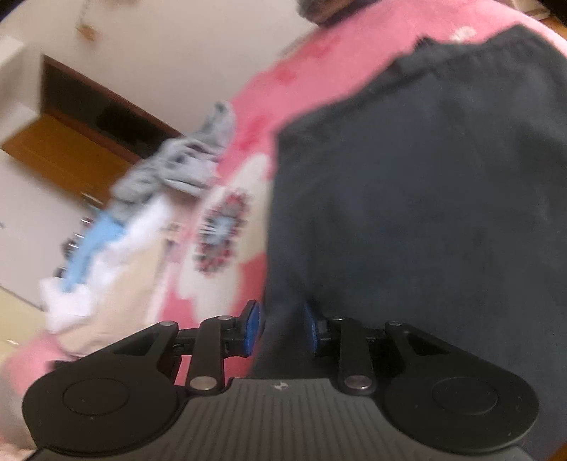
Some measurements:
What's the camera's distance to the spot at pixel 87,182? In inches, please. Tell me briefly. The spot at pixel 87,182 sits about 66.2 in away.
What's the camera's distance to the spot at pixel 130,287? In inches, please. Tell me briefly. The spot at pixel 130,287 sits about 15.9 in away.
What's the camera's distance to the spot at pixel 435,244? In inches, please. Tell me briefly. The spot at pixel 435,244 sits about 3.9 in away.
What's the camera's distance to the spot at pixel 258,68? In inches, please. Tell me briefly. The spot at pixel 258,68 sits about 50.7 in away.
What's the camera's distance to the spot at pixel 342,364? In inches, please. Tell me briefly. The spot at pixel 342,364 sits about 2.6 in away.
